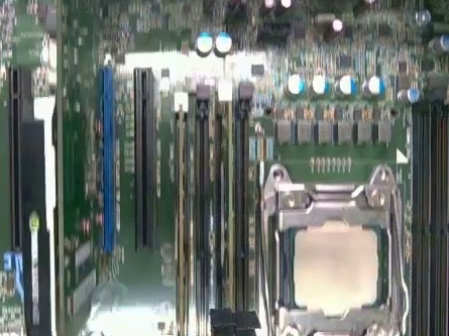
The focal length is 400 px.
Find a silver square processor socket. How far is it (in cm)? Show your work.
Pixel: (336, 266)
Endpoints: (334, 316), (339, 222)
Size in the image = sqrt((339 - 334)^2 + (316 - 222)^2) = 94 px
Physical size ≈ 4.8 cm
Depth = focal length * physical size / size in the image = 400 * 4.8 / 94 = 20.4 cm
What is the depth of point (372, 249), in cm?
20.2
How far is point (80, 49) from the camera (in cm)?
15.2
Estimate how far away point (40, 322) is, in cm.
13.4
